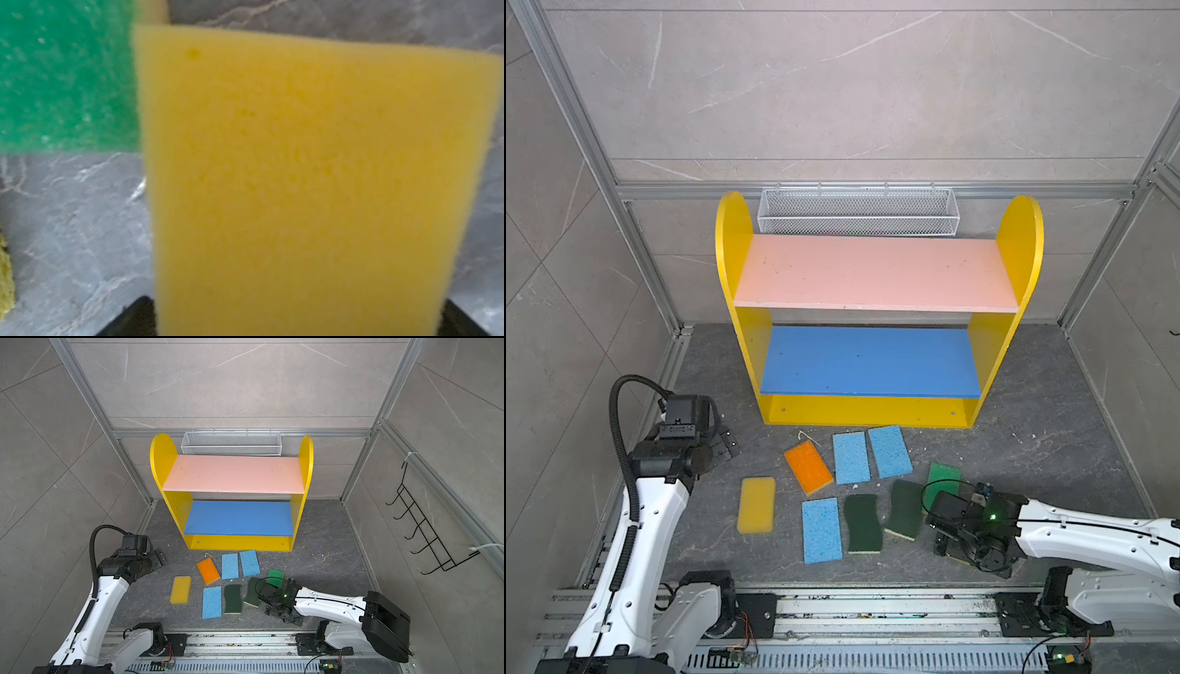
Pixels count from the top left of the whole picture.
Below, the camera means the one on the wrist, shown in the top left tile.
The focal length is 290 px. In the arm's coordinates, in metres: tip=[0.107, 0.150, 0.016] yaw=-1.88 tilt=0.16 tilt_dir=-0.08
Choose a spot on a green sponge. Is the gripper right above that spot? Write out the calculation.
Green sponge: pixel (11, 18)
Spot straight below the gripper: (293, 284)
Gap right in the image ~ -0.057 m
Gap up in the image ~ 0.082 m
Image right, in the arm's axes = (cos(yaw), sin(yaw)) = (cos(-1.88), sin(-1.88)) = (-0.304, -0.953)
Image up, in the arm's axes = (-sin(yaw), cos(yaw)) = (0.953, -0.304)
Move = gap right * image right + gap up * image up = -0.057 * (-0.304, -0.953) + 0.082 * (0.953, -0.304) = (0.095, 0.029) m
Goal = tip + move = (0.107, 0.150) + (0.095, 0.029) = (0.202, 0.179) m
Distance to move = sqrt(0.095**2 + 0.029**2) = 0.099 m
Lined up (within 0.02 m)? 0.099 >= 0.02, so no
